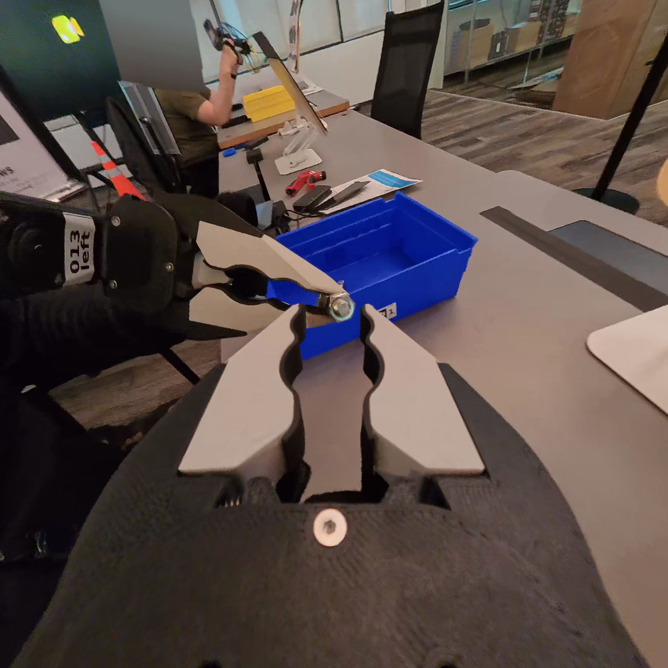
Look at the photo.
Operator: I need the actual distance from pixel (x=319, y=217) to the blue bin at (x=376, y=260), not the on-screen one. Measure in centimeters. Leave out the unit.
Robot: 29.8
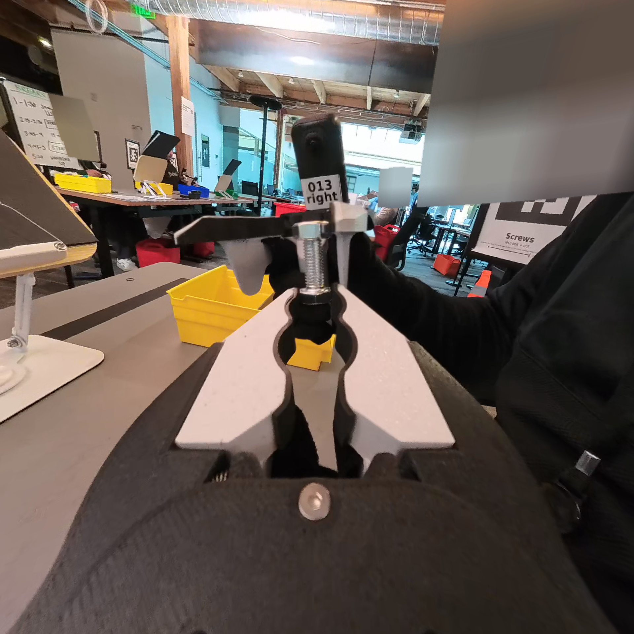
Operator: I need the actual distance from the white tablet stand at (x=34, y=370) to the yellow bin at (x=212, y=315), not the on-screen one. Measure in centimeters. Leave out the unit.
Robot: 24.9
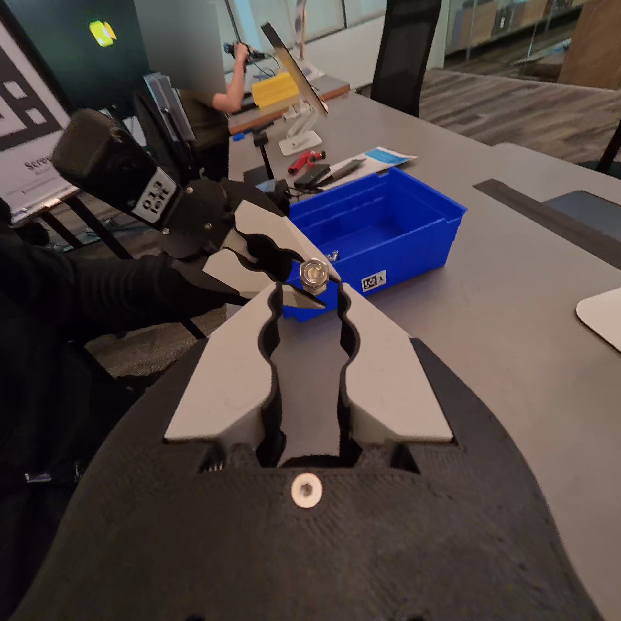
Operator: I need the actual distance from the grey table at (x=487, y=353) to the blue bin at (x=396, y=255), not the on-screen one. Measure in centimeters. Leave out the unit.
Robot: 17.3
